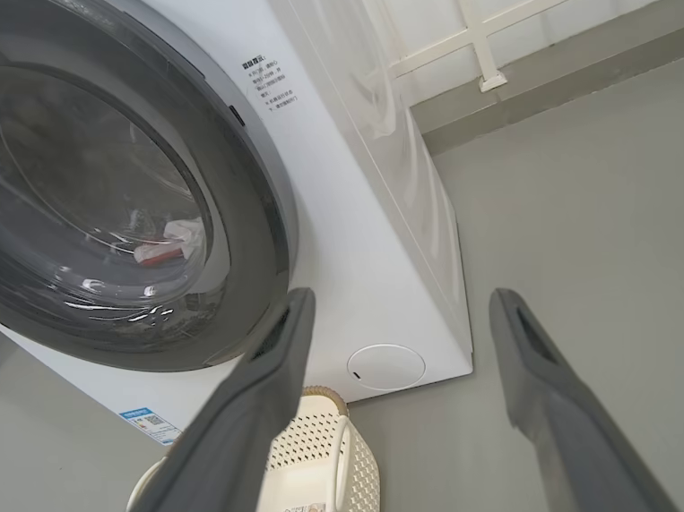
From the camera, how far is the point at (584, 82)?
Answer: Roughly 108.6 cm.
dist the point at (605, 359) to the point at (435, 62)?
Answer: Approximately 105.5 cm.
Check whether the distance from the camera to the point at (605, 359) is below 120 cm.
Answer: Yes.
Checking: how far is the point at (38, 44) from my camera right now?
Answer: It's about 37.7 cm away.
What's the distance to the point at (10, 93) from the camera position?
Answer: 44.6 cm or so.
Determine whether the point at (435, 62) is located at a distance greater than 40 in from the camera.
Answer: Yes.
